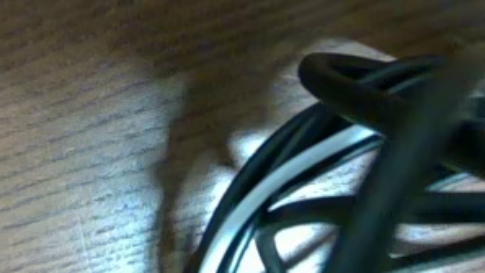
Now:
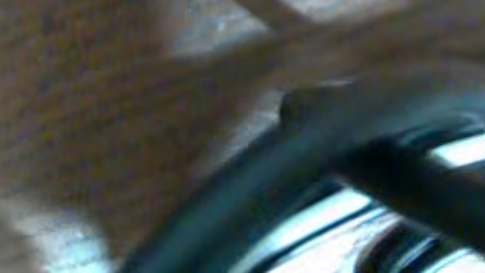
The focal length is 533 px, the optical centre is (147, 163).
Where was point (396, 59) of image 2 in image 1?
[379, 33]
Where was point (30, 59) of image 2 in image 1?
[107, 26]
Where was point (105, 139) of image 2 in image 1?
[158, 89]
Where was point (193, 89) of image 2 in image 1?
[225, 51]
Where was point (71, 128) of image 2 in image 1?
[133, 79]
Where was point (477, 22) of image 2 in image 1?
[441, 5]
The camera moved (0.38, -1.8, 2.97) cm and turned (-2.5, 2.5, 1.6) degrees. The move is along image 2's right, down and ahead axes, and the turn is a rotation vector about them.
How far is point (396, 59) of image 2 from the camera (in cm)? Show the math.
In image 1: (379, 33)
Lens distortion: small
Without the rotation = (379, 33) rotated by (2.5, -2.5, -1.6) degrees = (350, 5)
Shift in y = 5 - 59 = -54 px
Pixels from centre = 5 - 163 = -158 px
Depth = (focal length × move down - pixels from centre × move ahead) / shift = (533 × (-1.8) - (-158) × 2.97) / (-54) = (-959.4 - (-469.26)) / (-54) = -490.14 / (-54) = 9.1 cm
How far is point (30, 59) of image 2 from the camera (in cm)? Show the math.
In image 1: (107, 26)
Lens distortion: small
Without the rotation = (107, 26) rotated by (2.5, -2.5, -1.6) degrees = (79, 2)
Shift in y = 2 - 59 = -57 px
Pixels from centre = 2 - 163 = -161 px
Depth = (focal length × move down - pixels from centre × move ahead) / shift = (533 × (-1.8) - (-161) × 2.97) / (-57) = (-959.4 - (-478.17)) / (-57) = -481.23 / (-57) = 8.4 cm
